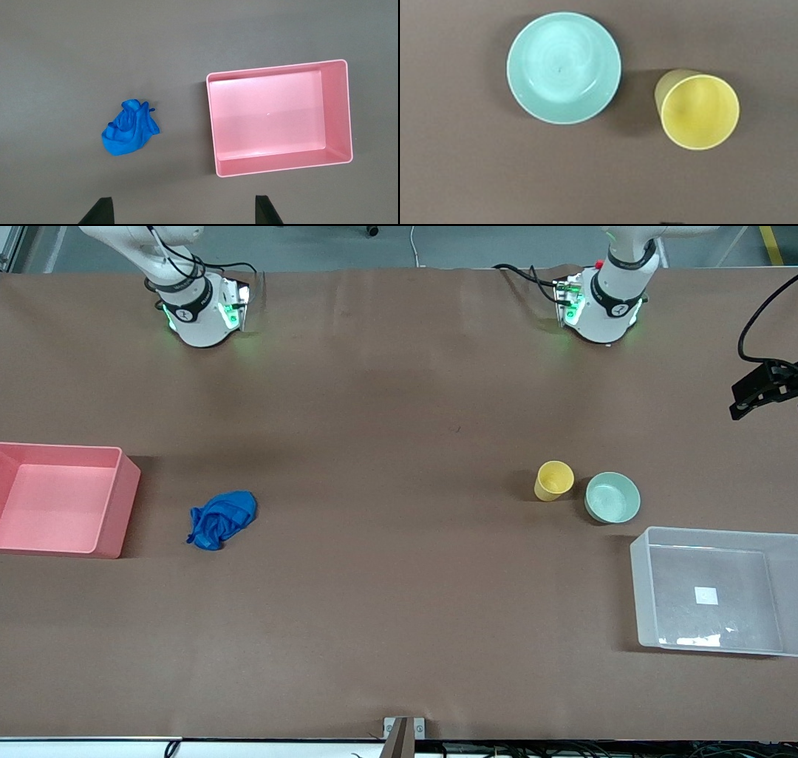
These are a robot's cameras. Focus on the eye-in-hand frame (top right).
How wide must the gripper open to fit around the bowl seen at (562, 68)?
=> 125 mm.
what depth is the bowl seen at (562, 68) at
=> 615 mm.
